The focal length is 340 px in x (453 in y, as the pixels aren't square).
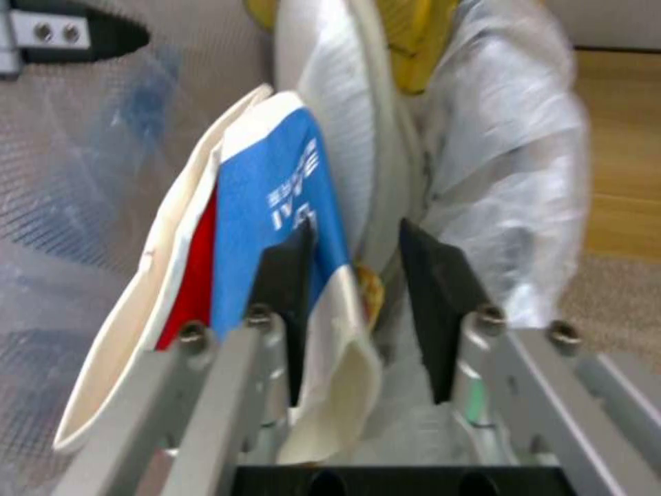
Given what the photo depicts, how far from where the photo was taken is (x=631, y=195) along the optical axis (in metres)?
0.511

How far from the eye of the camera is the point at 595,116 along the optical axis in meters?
0.598

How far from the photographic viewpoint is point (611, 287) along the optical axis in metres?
0.522

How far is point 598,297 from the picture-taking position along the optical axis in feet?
1.685

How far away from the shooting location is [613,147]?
552mm

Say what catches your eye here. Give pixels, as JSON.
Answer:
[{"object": "blue packet", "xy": [275, 213]}]

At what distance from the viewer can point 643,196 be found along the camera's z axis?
50.8 cm

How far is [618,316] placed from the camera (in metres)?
0.494

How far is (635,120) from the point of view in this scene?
0.588 m

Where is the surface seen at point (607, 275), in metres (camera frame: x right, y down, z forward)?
(0.446, 0.034, 0.536)
